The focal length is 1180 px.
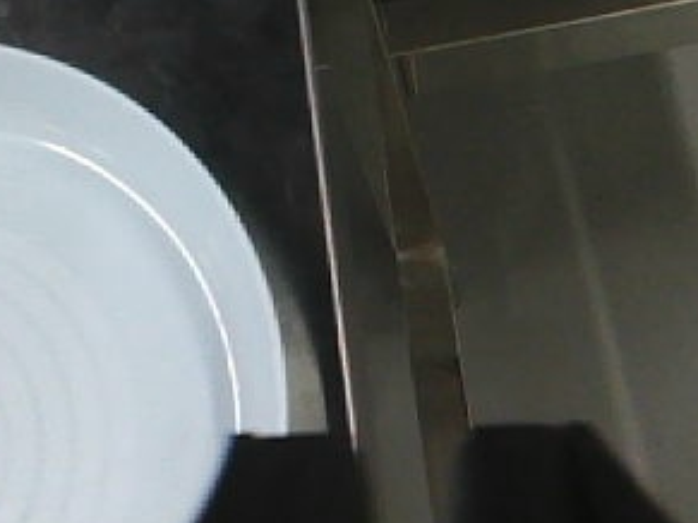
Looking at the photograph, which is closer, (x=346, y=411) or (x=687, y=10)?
(x=346, y=411)

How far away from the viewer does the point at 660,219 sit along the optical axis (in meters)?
1.082

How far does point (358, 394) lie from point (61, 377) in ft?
0.213

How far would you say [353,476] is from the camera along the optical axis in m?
0.105

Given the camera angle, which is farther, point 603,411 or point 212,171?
point 603,411

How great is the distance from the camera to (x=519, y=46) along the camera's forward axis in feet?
2.406

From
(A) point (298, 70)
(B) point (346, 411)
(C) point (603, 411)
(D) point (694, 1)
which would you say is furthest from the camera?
(C) point (603, 411)

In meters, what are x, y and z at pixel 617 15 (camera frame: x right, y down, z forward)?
(0.164, -0.150, 0.717)

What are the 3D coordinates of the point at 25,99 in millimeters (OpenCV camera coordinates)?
(-71, -36, 265)

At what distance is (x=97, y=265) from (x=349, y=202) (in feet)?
0.186

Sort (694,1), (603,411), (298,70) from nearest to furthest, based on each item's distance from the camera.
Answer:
(298,70)
(694,1)
(603,411)

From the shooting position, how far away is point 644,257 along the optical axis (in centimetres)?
107.3

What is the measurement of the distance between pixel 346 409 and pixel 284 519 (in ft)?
0.483

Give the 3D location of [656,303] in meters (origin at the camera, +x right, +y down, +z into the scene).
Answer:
(0.272, 0.037, 1.056)

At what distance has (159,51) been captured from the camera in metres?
0.280

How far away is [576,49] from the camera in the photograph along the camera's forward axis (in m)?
0.745

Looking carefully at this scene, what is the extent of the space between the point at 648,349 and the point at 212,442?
848 millimetres

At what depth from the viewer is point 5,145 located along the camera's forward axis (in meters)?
0.271

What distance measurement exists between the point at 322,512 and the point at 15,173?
0.623ft

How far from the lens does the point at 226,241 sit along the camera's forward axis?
0.245 metres

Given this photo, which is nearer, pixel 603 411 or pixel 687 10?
pixel 687 10

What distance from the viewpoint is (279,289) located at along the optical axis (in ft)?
0.837
